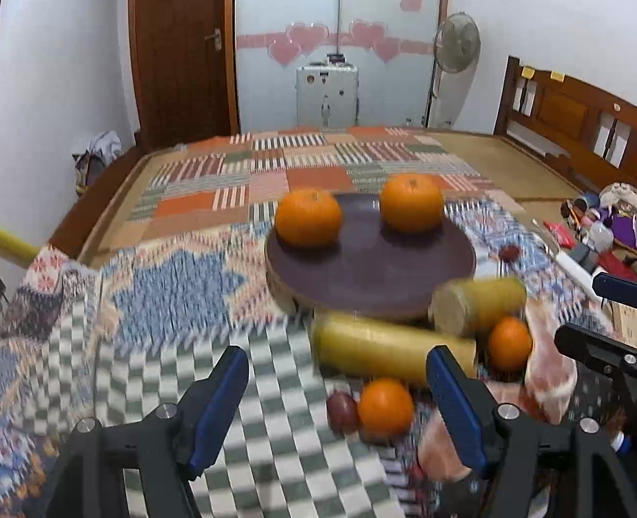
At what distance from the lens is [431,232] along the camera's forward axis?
30.0cm

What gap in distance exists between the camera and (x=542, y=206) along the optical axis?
79.9 centimetres

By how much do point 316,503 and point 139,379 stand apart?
0.153 metres

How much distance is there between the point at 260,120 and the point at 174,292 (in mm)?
1978

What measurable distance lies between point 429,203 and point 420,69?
2.182 m

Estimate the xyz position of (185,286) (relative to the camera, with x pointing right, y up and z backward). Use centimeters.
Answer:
(-12.7, -2.5, -26.9)

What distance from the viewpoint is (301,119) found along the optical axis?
5.537 ft

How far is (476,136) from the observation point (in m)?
1.364

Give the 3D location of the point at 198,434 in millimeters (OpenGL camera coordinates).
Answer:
(-32, -45, -64)

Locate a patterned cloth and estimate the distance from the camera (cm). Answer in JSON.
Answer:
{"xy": [166, 299], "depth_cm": 25.5}

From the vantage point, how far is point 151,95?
2.066m

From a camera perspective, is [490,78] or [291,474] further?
[490,78]

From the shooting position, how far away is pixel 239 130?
1956 mm

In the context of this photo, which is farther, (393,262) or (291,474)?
(393,262)

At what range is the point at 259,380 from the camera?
192 mm

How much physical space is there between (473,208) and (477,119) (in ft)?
5.704

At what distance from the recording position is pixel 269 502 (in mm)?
126

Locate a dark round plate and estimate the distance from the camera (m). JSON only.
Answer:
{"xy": [373, 270], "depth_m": 0.266}

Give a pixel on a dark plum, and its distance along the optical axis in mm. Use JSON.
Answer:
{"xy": [342, 410], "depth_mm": 157}

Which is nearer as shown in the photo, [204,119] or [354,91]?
[354,91]
